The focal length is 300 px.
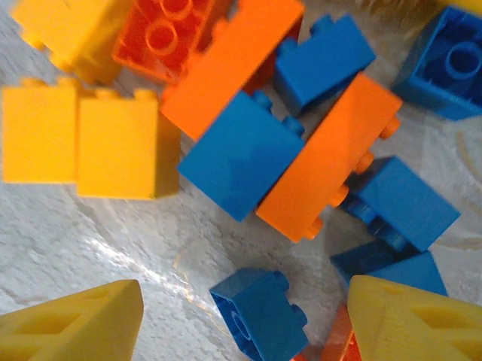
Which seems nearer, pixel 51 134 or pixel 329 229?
pixel 51 134

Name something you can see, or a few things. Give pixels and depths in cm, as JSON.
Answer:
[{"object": "worktop", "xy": [120, 257], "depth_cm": 14.6}, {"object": "legos", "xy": [241, 154], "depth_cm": 10.9}]

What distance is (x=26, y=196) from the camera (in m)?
0.15

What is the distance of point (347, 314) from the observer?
127 millimetres

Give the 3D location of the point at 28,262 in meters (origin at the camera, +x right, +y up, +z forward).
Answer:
(-0.110, -0.042, 0.150)

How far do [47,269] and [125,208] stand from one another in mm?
53

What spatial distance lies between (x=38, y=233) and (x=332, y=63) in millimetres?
159

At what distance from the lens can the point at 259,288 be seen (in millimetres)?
114

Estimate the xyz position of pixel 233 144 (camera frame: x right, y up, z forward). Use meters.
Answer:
(-0.003, 0.014, 0.109)

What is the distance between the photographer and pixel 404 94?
12.6 centimetres

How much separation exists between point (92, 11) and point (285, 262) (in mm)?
133

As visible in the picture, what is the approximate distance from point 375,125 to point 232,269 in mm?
89

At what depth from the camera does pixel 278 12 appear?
107 mm

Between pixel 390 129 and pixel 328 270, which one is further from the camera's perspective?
pixel 328 270

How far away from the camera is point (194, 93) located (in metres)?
0.11

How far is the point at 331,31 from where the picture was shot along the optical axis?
105 millimetres

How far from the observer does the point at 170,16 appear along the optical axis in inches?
4.66
